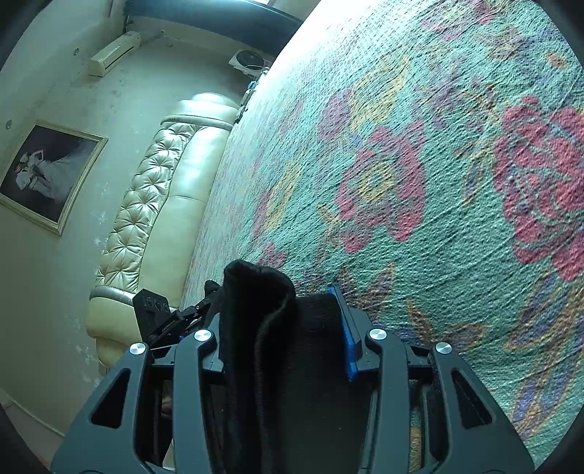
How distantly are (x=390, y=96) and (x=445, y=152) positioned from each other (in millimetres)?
75

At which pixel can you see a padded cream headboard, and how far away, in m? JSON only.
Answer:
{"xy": [145, 204], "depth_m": 1.157}

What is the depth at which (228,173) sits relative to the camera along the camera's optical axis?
85.4cm

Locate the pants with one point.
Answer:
(263, 310)

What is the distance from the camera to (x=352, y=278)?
0.122 meters

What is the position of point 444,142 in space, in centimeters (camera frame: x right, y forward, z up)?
(7.2, 8.1, 4.6)

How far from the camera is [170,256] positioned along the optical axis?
1078 millimetres

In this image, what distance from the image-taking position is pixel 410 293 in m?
0.085

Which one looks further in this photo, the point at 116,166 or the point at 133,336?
the point at 116,166

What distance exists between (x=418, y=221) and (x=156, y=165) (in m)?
1.607

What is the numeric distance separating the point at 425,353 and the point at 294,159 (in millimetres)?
242

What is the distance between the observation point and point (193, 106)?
143.0 cm

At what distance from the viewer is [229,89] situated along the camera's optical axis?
190.9 cm

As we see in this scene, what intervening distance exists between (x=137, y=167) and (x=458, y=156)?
1.899 m

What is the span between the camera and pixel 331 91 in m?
0.217

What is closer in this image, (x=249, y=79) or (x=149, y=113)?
(x=149, y=113)

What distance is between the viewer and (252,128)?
0.670m

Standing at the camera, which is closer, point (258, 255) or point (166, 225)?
point (258, 255)

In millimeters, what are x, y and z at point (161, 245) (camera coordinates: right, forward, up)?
(-737, 1089, -38)
